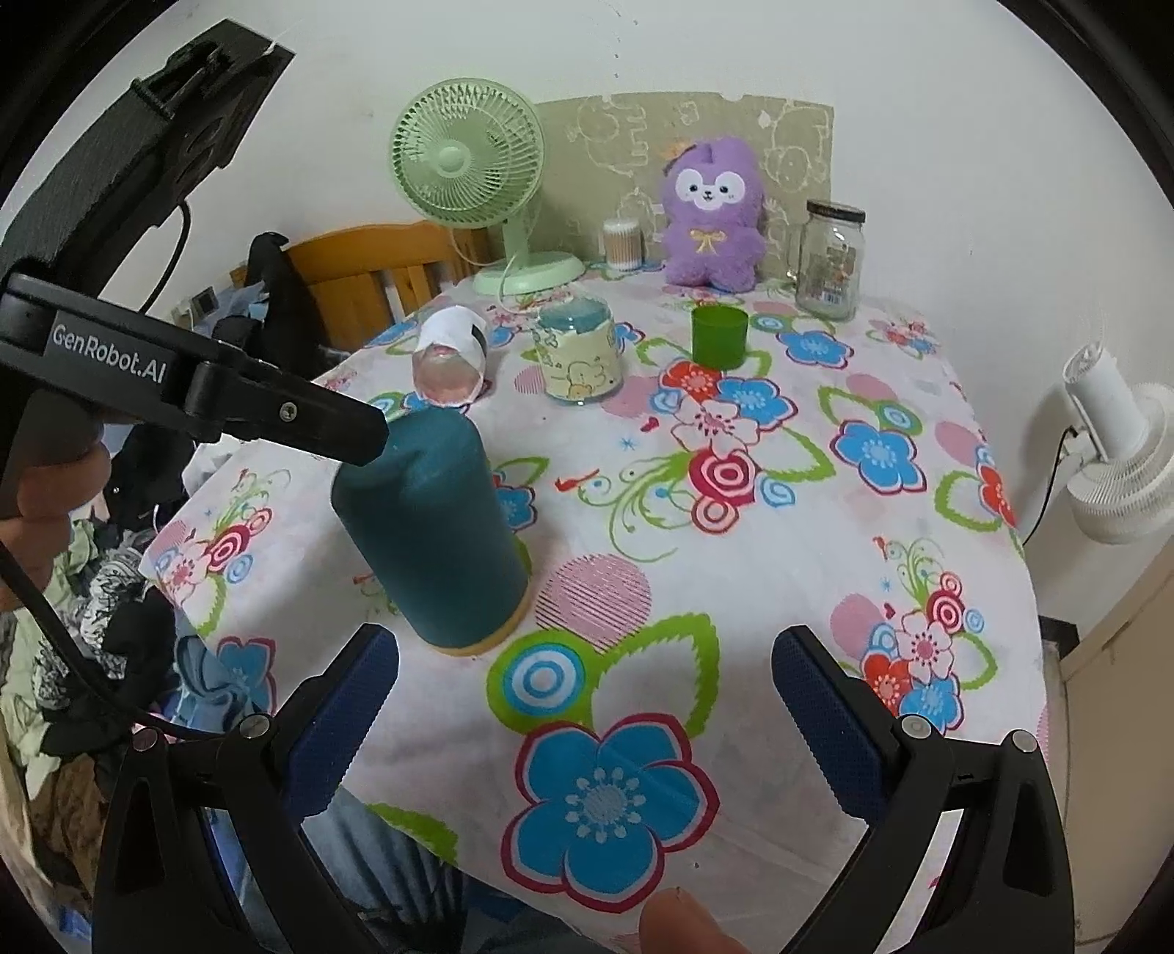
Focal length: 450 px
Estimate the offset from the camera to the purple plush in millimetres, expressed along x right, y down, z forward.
(165, -317, 484)
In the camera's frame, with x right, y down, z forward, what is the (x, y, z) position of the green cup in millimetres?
(114, -147, 349)
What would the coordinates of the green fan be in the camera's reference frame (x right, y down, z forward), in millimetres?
(-137, -419, 396)
